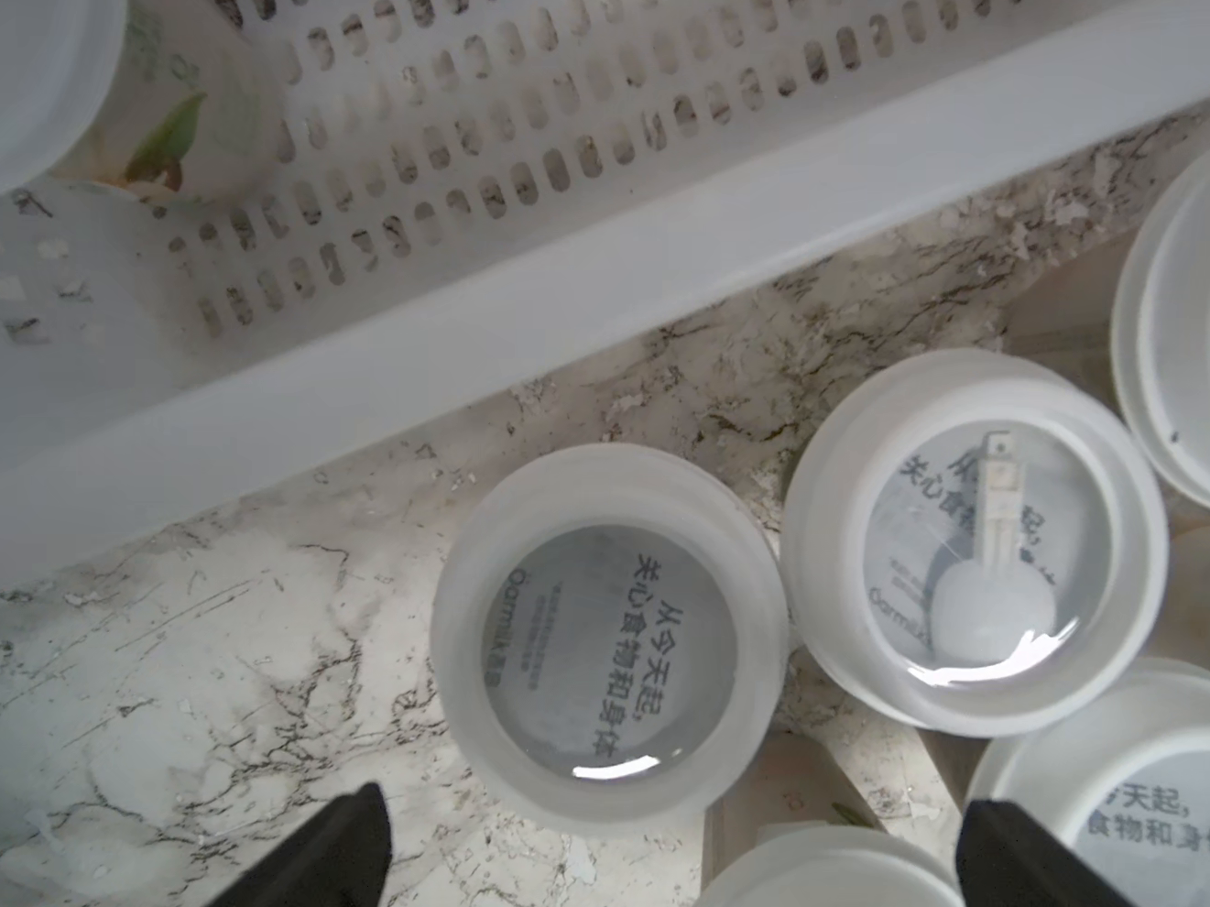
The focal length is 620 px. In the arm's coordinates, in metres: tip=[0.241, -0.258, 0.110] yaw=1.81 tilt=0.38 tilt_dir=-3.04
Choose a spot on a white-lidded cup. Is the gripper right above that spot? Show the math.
White-lidded cup: at (608, 631)
Spot straight below the gripper: (666, 758)
Gap right in the picture: about -0.010 m
Gap up in the picture: about 0.023 m
Picture right, in the arm's axes = (cos(yaw), sin(yaw)) = (cos(1.81), sin(1.81)) = (-0.237, 0.972)
Picture up, in the arm's axes = (-sin(yaw), cos(yaw)) = (-0.972, -0.237)
Move = gap right * picture right + gap up * picture up = -0.010 * (-0.237, 0.972) + 0.023 * (-0.972, -0.237) = (-0.020, -0.015) m
Target = tip + move = (0.241, -0.258) + (-0.020, -0.015) = (0.221, -0.273) m
Length of the move = sqrt((-0.020)^2 + (-0.015)^2) = 0.025 m
Lined up (within 0.02 m)? 0.025 >= 0.02, so no
